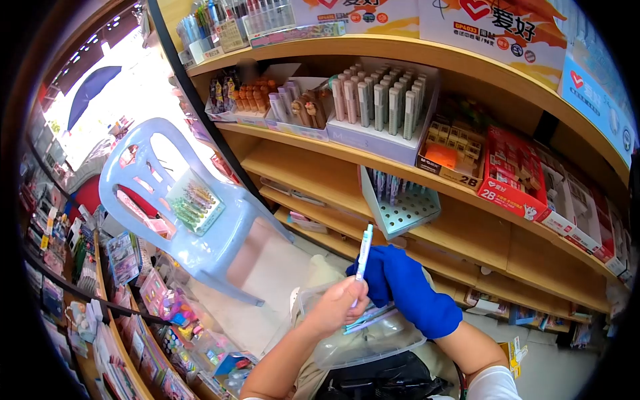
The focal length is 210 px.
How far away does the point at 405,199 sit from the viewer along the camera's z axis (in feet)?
1.52

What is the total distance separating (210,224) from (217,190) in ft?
0.49

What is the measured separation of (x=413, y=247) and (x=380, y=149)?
16.54 inches

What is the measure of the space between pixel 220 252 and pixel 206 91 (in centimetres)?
53.4

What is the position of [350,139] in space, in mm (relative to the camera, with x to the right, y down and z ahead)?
(31, -104, 335)

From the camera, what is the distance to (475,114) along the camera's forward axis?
333 millimetres

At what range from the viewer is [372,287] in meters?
0.28

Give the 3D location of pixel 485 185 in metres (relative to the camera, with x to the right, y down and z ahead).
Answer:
(0.220, -0.022, 0.235)

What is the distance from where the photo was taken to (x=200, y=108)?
513mm

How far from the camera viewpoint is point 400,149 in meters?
0.29

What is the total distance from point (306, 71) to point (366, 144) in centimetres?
40.7

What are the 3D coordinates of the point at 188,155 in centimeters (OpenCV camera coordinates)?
(-58.7, -18.3, 67.4)

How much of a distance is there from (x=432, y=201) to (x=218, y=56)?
0.61 meters

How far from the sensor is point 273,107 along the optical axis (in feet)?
1.28

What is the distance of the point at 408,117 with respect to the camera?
0.25m

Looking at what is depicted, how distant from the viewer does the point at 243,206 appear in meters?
0.67

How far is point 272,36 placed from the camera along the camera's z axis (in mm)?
219

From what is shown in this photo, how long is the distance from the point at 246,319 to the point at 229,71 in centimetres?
104.1
